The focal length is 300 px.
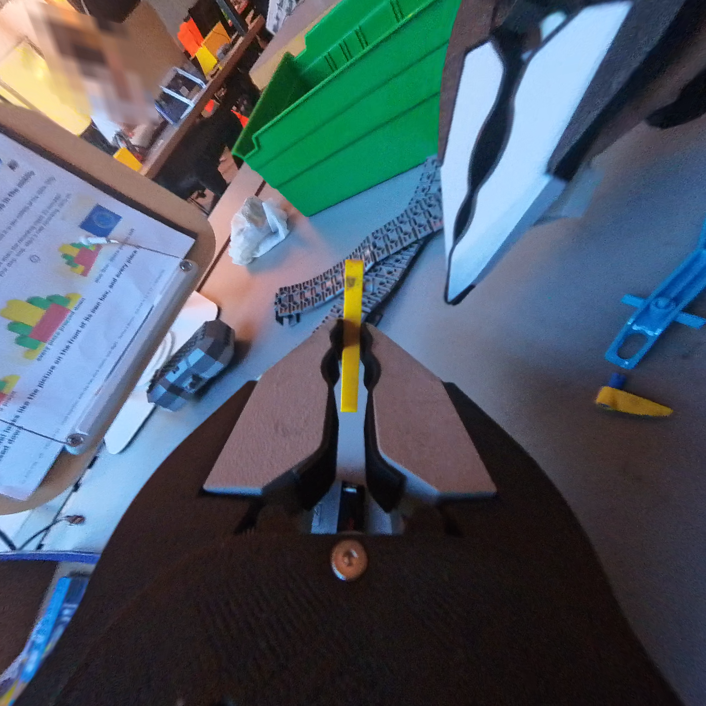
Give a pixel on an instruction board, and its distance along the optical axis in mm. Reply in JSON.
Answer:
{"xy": [76, 305], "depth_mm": 284}

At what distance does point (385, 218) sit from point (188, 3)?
7.139 metres

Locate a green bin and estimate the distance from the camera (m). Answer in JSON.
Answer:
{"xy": [343, 114], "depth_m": 0.256}

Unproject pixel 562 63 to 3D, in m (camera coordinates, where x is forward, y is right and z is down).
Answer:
(0.095, 0.067, -0.093)

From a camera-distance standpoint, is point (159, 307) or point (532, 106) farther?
point (159, 307)

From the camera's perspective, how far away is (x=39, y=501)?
0.257 meters

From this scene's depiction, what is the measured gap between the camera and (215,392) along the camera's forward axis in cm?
31.1

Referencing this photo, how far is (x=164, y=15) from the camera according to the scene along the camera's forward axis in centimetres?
433.8

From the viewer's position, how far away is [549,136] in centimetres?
10.0

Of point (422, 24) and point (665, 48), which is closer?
point (665, 48)

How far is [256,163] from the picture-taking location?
1.013 feet

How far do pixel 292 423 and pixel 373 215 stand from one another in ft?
0.890

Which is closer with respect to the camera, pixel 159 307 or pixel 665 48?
pixel 665 48

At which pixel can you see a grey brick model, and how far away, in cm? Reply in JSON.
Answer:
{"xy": [195, 366], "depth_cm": 28.6}

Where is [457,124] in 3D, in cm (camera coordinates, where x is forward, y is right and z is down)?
(13.3, 4.7, -10.3)

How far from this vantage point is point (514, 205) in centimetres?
11.4

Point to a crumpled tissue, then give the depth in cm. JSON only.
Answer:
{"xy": [256, 229], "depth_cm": 37.9}

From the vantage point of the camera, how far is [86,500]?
0.362 metres

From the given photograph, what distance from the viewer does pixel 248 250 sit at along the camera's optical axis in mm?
394

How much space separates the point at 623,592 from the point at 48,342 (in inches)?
16.66

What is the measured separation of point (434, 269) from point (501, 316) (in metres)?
0.067
